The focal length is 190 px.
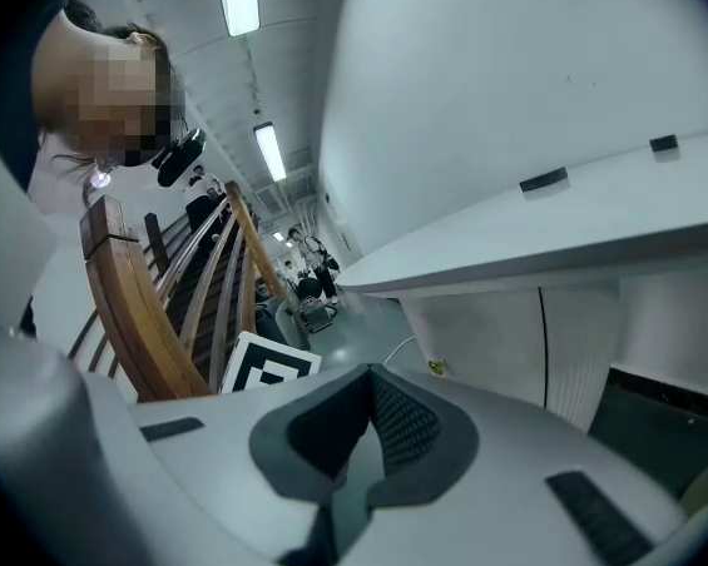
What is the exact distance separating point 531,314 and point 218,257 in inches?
59.49

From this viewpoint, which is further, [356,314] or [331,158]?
[356,314]

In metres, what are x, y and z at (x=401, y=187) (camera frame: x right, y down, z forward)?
(0.299, -0.613, 1.089)

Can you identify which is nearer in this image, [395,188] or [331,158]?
[395,188]

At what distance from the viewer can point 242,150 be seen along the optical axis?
1.986m

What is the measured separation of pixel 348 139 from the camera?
1.369m

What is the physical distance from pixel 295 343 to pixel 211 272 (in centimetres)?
117.0

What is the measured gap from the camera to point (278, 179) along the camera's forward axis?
260.4 cm

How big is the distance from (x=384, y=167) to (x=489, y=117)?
2.711ft

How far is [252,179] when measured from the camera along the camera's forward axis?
274.8 centimetres

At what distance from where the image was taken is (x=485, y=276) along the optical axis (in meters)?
0.084

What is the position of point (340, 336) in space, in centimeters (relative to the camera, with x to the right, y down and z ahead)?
(-17.1, 64.7, 225.3)

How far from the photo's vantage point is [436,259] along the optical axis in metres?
0.129

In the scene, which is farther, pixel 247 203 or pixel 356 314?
pixel 247 203

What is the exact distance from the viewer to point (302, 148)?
255.5cm

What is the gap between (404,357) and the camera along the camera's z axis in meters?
1.333

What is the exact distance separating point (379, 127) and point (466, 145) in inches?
26.04

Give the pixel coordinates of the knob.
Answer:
(437, 365)
